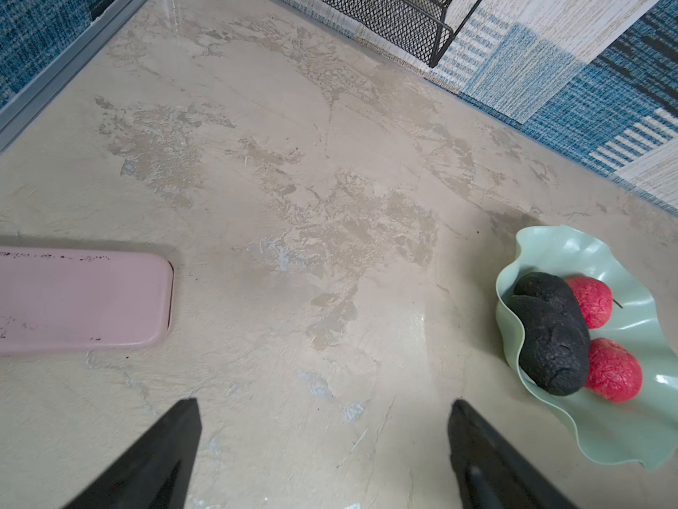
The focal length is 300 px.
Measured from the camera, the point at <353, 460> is 259mm away.
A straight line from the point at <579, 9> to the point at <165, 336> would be 619mm long.
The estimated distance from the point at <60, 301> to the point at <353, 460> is 252mm.
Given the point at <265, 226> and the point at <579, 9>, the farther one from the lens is the point at <579, 9>.
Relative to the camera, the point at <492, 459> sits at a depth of 76mm.
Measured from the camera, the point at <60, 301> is 197mm away.
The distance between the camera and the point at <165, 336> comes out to 240mm.
